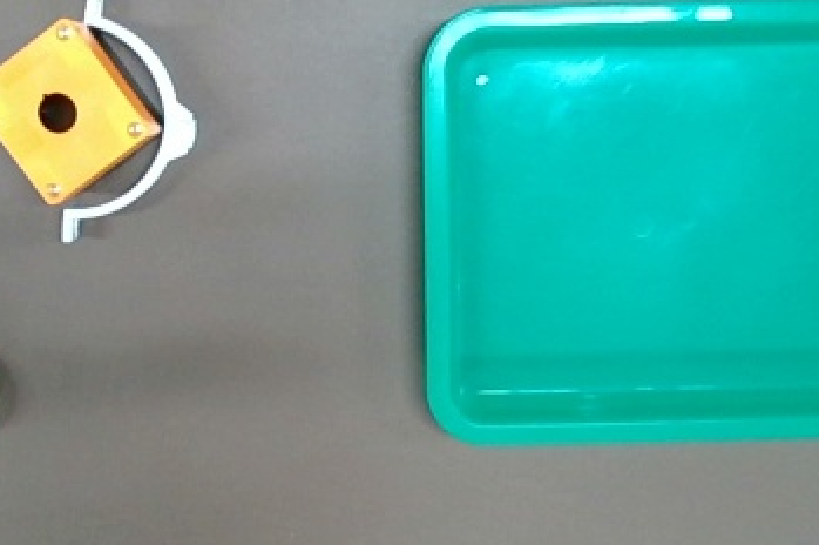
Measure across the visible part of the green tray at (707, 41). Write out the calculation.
Actual span ≈ 26.2 cm
Edge pixels: (711, 0), (721, 439)
Span in pixels = √((721 - 711)² + (439 - 0)²) = 439 px
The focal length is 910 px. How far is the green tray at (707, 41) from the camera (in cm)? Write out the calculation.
Distance = focal length × actual span / span in pixels = 910 × 26.2 / 439 = 54.3 cm
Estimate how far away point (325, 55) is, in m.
0.550
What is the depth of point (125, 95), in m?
0.499
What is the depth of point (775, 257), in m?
0.562
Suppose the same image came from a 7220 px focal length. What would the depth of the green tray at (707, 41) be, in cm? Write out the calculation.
Distance = focal length × actual span / span in pixels = 7220 × 26.2 / 439 = 430.9 cm
